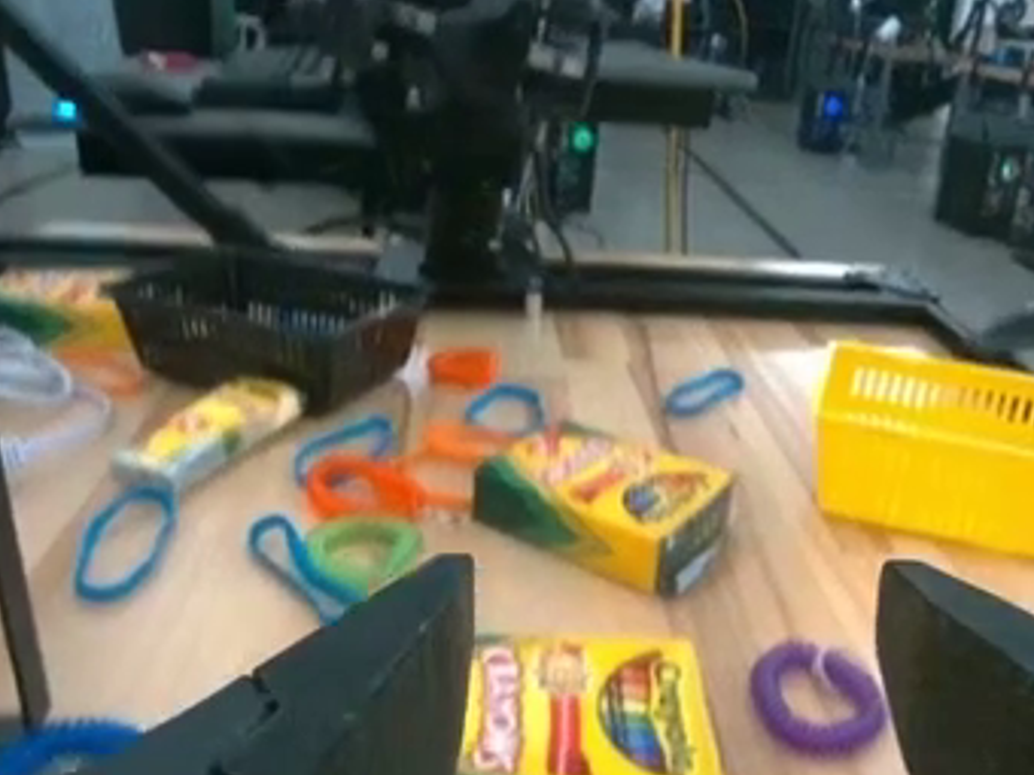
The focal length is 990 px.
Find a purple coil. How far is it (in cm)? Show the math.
Pixel: (831, 740)
Opposite edges: (768, 651), (863, 745)
Size in the image = sqrt((863 - 768)^2 + (745 - 651)^2) = 134 px
Real size ≈ 4.8 cm
Depth = focal length * real size / size in the image = 990 * 4.8 / 134 = 35.5 cm
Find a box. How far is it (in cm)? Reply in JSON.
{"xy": [588, 773], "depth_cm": 27.9}
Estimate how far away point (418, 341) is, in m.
0.659
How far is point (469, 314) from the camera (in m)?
0.713
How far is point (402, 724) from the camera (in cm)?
7.7
